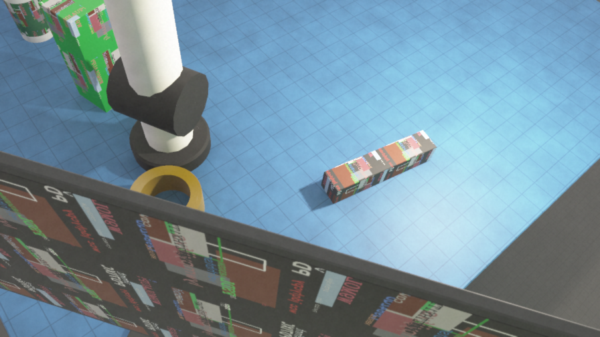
(1) Range to the box seen at x=377, y=166 in centimeters? Answer in a sentence.
Solution: Looking through the camera, the box seen at x=377, y=166 is about 77.8 cm away.
(2) Which of pixel x=145, y=191 and pixel x=116, y=25 is the camera farther from? Answer in a sentence.
Solution: As for pixel x=145, y=191 and pixel x=116, y=25, the farther away is pixel x=145, y=191.
(3) Work out how far pixel x=182, y=261 is from the camera's viewpoint. (in centimeters) Answer in a sentence.
Solution: The estimated depth of pixel x=182, y=261 from the camera is 29.5 cm.
(4) Roughly how far is pixel x=199, y=162 from the box seen at x=377, y=166 in the actual scene in centimeters? Answer in a sentence.
Solution: The 3D distance between pixel x=199, y=162 and the box seen at x=377, y=166 comes to 30.3 cm.
(5) Pixel x=199, y=162 — depth in centimeters? Answer in a sentence.
Solution: The range from the camera to pixel x=199, y=162 is 78.9 cm.
